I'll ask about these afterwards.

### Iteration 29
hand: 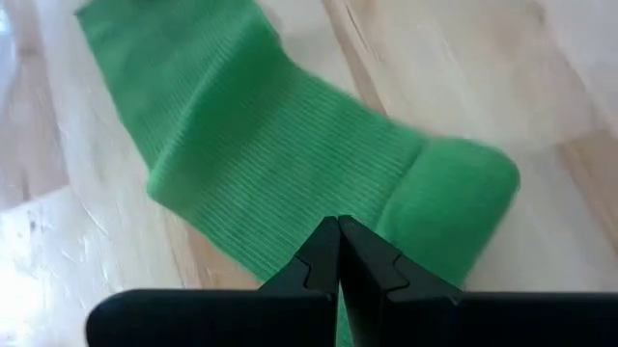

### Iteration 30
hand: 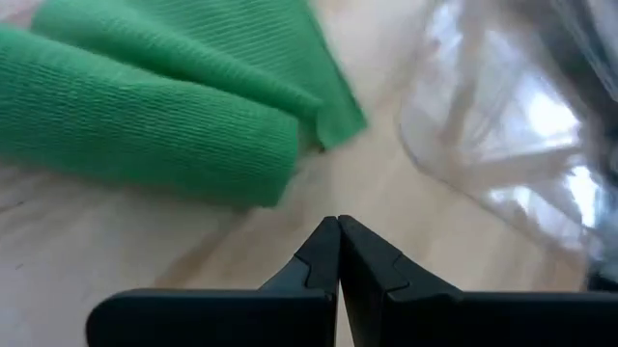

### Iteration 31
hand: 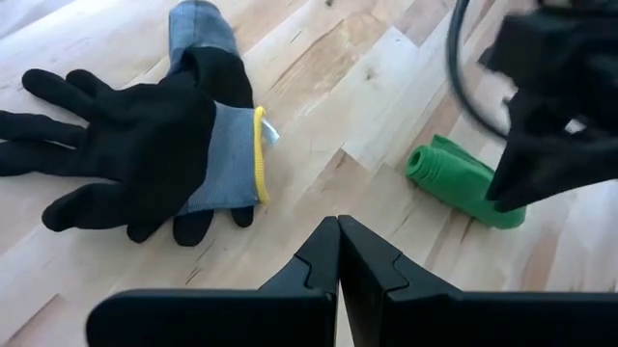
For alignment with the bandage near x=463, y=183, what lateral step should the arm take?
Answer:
Right 13.6 centimeters.
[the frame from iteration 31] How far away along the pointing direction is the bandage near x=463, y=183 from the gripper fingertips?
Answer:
18.3 centimeters.
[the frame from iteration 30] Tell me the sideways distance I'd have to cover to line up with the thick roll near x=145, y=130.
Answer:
Left 6.9 centimeters.
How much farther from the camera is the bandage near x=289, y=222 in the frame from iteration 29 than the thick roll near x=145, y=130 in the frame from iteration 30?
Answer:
4.3 centimeters.
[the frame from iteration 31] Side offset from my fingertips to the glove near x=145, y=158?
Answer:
Left 11.8 centimeters.
